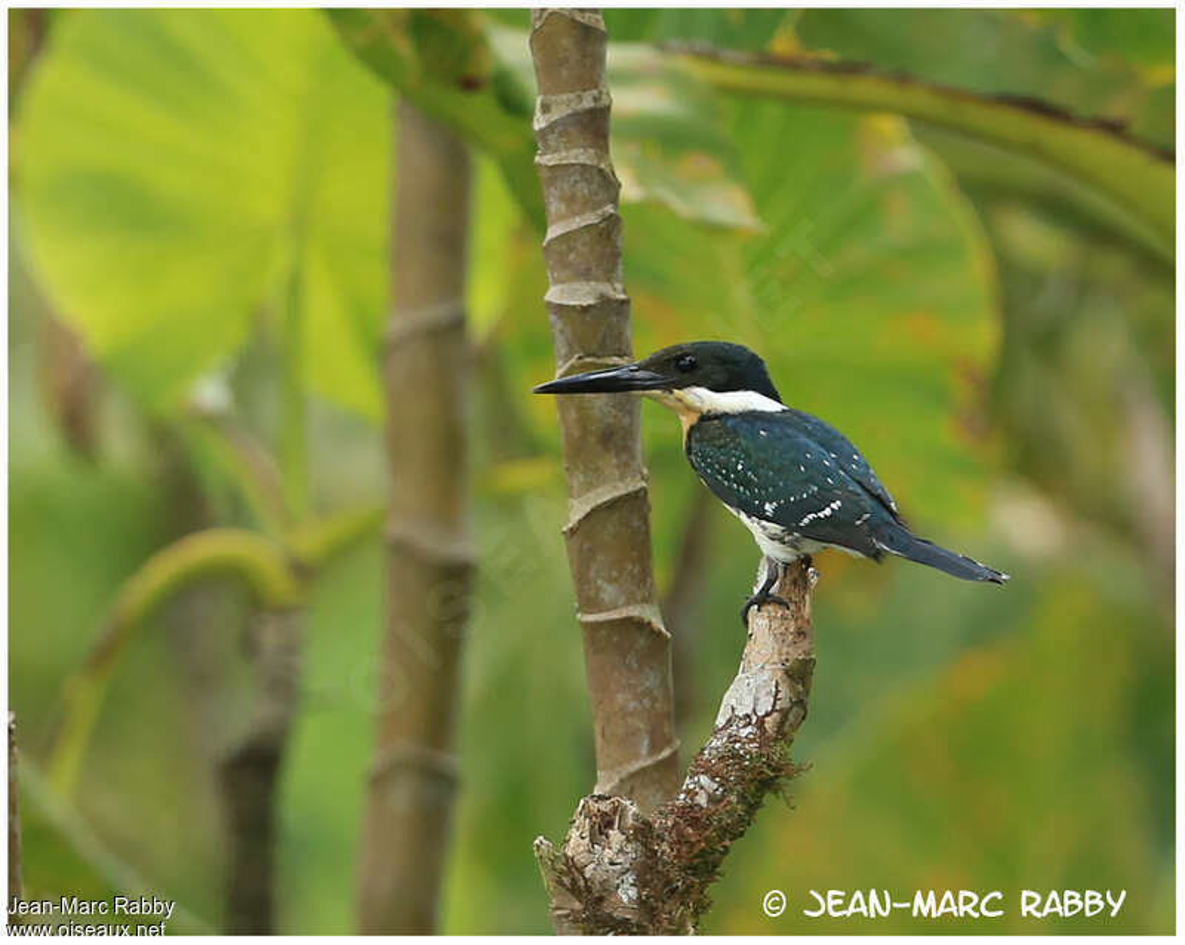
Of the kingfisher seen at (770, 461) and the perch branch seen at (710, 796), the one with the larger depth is the kingfisher.
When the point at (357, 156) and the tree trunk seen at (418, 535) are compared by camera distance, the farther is the point at (357, 156).
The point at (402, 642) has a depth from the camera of 106 cm.
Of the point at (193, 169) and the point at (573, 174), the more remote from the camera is the point at (193, 169).
